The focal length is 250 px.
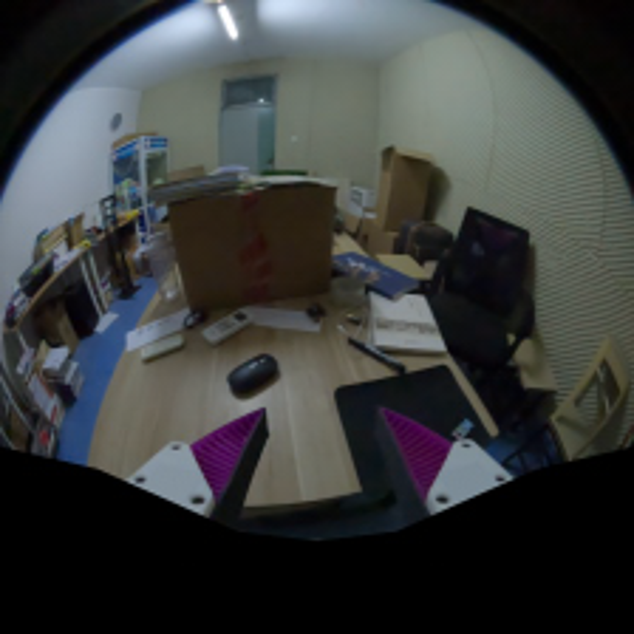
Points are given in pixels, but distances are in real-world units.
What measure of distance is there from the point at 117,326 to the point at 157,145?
2.660 metres

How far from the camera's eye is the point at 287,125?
9.133ft

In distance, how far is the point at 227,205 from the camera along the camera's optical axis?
0.494 m

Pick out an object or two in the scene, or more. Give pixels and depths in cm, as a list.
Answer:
- black mat (423, 397): 41.0 cm
- mouse (253, 372): 43.0 cm

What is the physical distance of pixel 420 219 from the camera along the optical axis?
6.625 ft

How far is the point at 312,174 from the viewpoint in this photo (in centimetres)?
327.4

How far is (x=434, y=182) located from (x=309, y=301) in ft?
6.854

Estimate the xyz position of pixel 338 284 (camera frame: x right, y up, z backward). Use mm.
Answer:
(58, 88, -679)

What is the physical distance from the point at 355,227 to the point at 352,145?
1.637 meters

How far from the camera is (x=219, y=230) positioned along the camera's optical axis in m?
0.522

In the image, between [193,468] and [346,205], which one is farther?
[346,205]

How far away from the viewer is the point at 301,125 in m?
2.808

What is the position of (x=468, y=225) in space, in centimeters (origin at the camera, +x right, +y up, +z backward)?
(88.4, 53.5, -118.0)

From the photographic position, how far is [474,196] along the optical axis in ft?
4.755

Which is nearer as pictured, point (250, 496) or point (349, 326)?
point (250, 496)

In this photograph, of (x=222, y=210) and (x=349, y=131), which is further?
(x=349, y=131)

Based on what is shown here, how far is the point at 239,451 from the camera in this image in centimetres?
10.4

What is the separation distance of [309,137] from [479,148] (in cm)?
257.6
